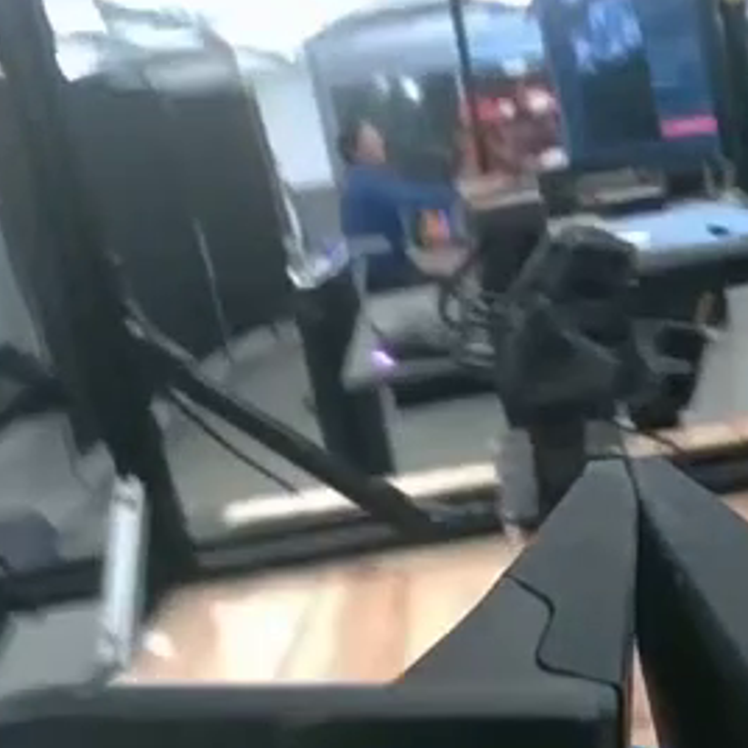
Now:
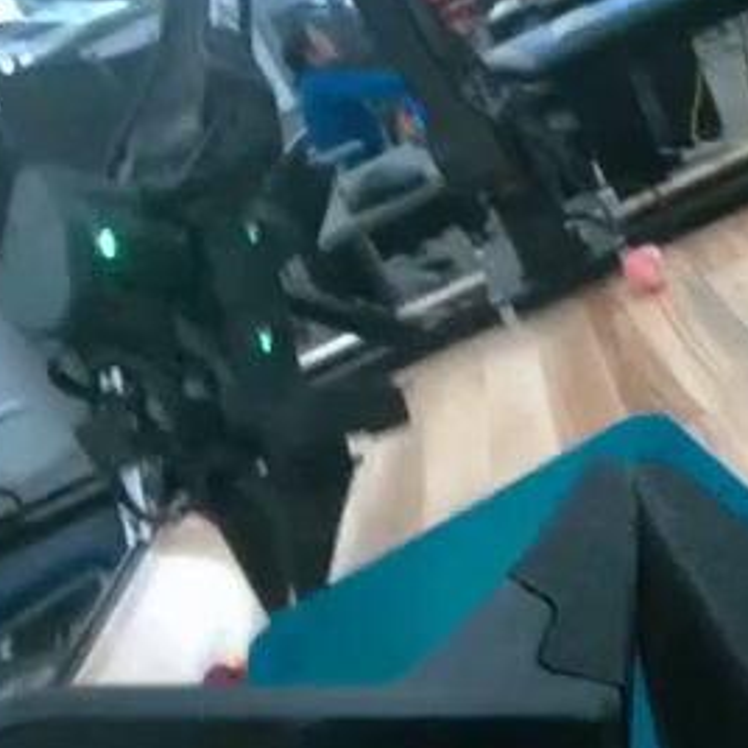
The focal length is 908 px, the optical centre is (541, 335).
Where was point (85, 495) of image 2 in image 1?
[64, 584]
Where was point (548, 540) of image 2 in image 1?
on the gripper
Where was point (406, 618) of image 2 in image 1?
out of view
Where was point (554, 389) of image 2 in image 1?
hidden
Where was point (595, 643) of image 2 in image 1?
on the gripper
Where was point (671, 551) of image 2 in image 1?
on the gripper
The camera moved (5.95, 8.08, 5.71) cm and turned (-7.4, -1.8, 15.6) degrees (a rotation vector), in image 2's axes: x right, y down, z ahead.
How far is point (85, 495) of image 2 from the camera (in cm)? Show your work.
In image 1: (64, 584)
Lens distortion: small
Without the rotation = (64, 584) rotated by (7.4, 1.8, -15.6) degrees = (179, 569)
Disparity in x = 179 - 85 = 94 px
Pixels from centre = 179 - 541 = -362 px
Depth = (focal length * move right - pixels from centre * move ahead) / disparity = (908 * 5.95 - (-362) * 5.71) / 94 = (5402.6 - (-2067.02)) / 94 = 7469.62 / 94 = 79.5 cm
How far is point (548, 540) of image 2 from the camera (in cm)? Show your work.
In image 1: it moves with the camera, so can't triangulate
Estimated depth ~ 8.1 cm
